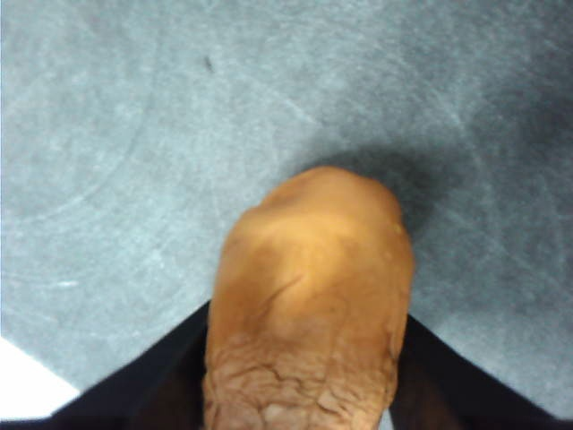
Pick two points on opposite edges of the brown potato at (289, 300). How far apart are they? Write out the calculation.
True span ≈ 4.3 cm
Endpoints: (215, 290), (406, 317)
Span in the image = sqrt((406 - 215)^2 + (317 - 290)^2) = 193 px
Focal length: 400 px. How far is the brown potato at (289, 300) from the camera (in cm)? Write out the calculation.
Depth = focal length * true span / span in the image = 400 * 4.3 / 193 = 8.9 cm
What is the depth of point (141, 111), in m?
0.13
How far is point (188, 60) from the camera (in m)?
0.12
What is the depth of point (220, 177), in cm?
13.3
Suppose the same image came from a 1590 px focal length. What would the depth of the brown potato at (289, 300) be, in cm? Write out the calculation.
Depth = focal length * true span / span in the image = 1590 * 4.3 / 193 = 35.4 cm
